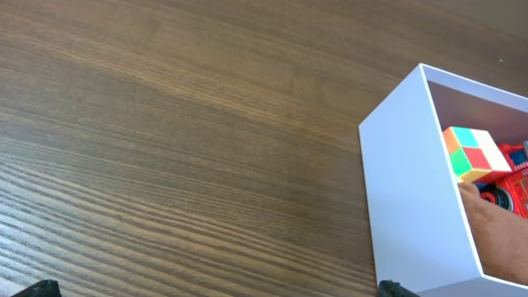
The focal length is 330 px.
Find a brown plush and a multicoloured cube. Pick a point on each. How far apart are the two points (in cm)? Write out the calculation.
Brown plush: at (505, 232), depth ~ 24.3 cm
Multicoloured cube: at (478, 162), depth ~ 30.2 cm
Difference across the image ~ 6.3 cm
Depth difference = 30.2 - 24.3 = 5.9 cm
Straight-line distance = sqrt(difference across the image**2 + depth difference**2) = sqrt(6.3**2 + 5.9**2) = 8.6 cm
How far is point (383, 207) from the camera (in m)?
0.292
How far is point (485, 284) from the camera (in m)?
0.201
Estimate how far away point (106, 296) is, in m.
0.220
